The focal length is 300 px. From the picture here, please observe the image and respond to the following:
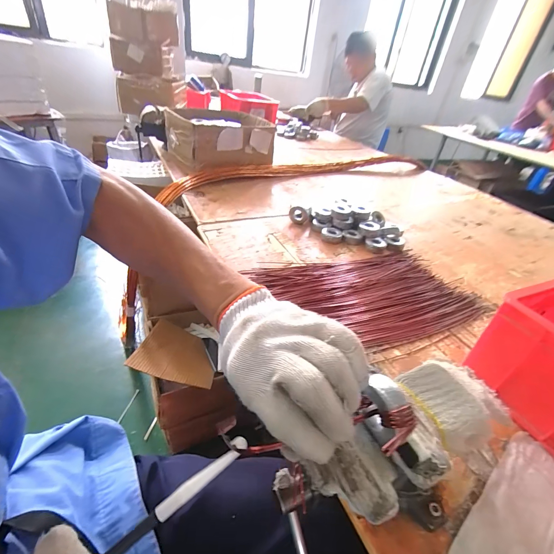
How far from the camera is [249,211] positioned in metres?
0.856

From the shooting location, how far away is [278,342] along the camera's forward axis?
21.8 cm

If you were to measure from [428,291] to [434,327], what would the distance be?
97mm

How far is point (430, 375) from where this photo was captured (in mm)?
312

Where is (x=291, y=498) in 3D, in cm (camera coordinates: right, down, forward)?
(1.2, 18.7, 25.3)

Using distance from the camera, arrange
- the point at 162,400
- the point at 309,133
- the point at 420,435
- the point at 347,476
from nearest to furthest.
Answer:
the point at 347,476 → the point at 420,435 → the point at 162,400 → the point at 309,133

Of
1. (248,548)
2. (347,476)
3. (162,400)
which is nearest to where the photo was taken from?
(347,476)

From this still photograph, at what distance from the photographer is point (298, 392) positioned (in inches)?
7.54

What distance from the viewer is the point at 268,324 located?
0.230 m

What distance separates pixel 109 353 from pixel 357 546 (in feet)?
3.886

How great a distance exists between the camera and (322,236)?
2.501 feet

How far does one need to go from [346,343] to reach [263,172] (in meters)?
0.975

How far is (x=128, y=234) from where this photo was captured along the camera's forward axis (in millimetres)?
306

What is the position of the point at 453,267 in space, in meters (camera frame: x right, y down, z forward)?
(0.423, -0.023, 0.715)

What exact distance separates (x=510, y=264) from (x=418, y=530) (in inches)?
27.41

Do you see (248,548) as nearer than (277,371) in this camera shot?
No

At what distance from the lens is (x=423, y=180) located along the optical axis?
1.270 metres

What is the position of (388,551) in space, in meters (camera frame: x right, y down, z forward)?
(0.106, 0.261, 0.283)

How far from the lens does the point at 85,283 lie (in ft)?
5.447

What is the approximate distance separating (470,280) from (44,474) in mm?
822

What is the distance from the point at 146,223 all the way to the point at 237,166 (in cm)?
79.3

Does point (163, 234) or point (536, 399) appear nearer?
point (163, 234)

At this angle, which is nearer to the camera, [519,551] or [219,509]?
[519,551]
